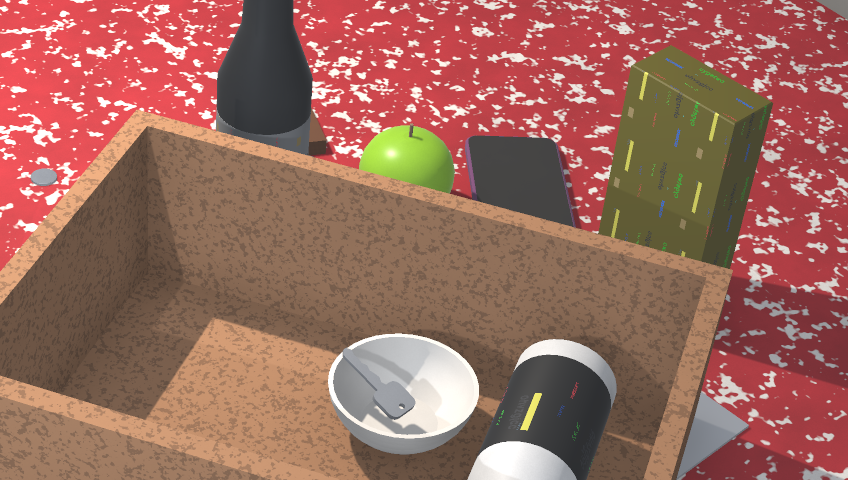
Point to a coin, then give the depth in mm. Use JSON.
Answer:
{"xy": [44, 177], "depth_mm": 1224}

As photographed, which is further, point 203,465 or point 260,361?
point 260,361

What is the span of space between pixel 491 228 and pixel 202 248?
0.660 ft

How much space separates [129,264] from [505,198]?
28.1 centimetres

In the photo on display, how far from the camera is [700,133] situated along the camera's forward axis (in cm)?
107.1

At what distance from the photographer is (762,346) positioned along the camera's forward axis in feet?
3.80

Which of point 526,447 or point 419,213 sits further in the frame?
point 419,213

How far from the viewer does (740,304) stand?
1189mm

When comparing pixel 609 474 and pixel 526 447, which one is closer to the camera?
pixel 526 447

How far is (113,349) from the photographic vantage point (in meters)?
1.09

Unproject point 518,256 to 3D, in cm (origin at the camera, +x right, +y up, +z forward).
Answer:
(5.7, -1.0, 104.7)

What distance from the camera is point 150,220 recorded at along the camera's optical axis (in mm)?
1124

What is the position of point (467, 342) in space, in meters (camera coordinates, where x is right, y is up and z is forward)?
(0.027, -0.065, 1.099)

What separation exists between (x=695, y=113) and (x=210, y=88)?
425mm

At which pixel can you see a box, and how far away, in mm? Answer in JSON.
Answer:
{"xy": [684, 158], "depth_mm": 1089}

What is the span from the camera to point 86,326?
1.07m

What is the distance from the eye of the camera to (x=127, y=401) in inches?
41.53

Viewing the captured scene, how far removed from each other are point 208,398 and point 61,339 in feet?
0.31

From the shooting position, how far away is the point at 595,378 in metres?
1.03
